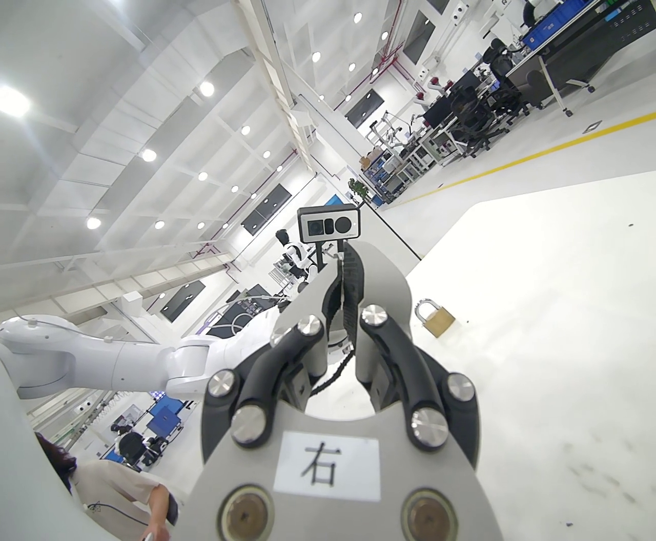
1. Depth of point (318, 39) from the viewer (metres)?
It's 4.305 m away.
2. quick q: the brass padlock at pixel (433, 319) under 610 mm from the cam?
Yep.
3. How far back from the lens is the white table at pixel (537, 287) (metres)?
0.301 m, roughly.
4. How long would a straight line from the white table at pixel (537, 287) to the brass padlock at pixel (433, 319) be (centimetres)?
Best guess: 14.5 cm.
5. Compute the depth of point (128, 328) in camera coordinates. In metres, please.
Depth: 4.483 m.
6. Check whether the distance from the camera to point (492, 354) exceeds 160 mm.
Yep.
